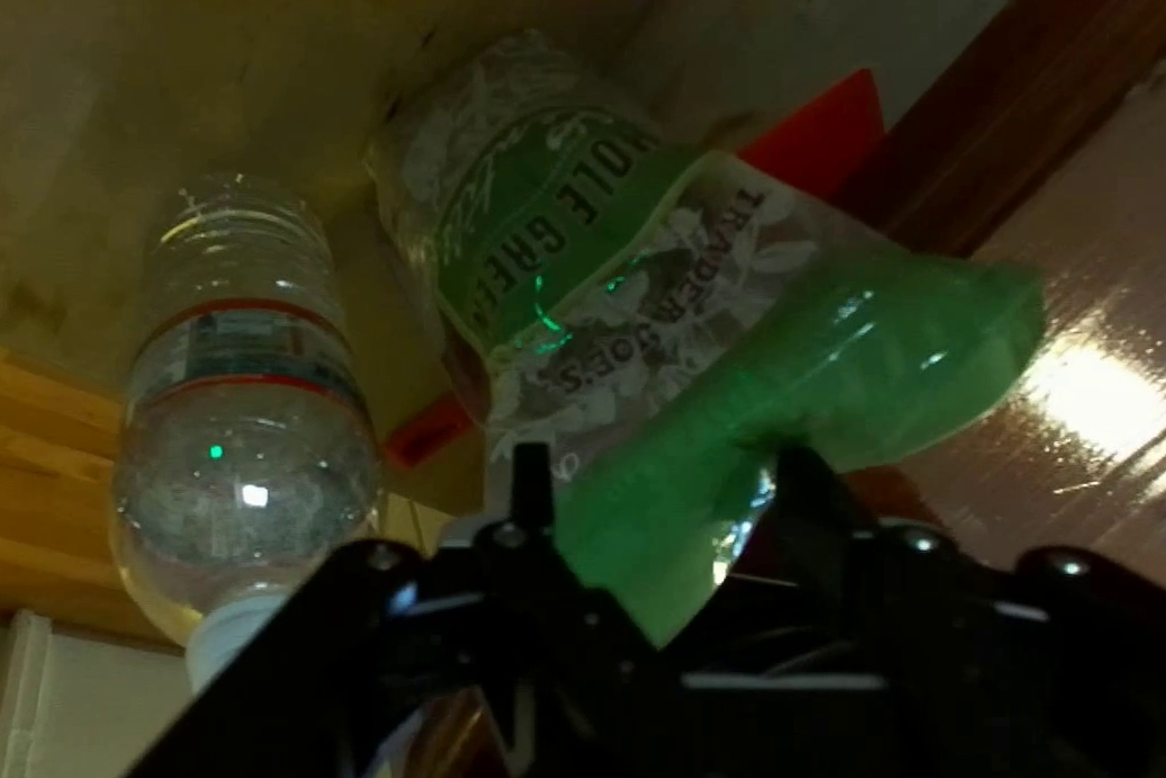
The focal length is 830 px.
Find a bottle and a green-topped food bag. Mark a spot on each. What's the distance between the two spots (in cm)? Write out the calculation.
Bottle: pixel (248, 465), depth ≈ 17.7 cm
Green-topped food bag: pixel (678, 319), depth ≈ 16.6 cm
Gap across the image ≈ 9.5 cm
Depth gap = 17.7 - 16.6 = 1.1 cm
Total distance = sqrt(gap across the image^2 + depth gap^2) = sqrt(9.5^2 + 1.1^2) = 9.6 cm
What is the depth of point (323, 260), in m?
0.274
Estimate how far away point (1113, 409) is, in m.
0.266
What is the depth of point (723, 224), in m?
0.168
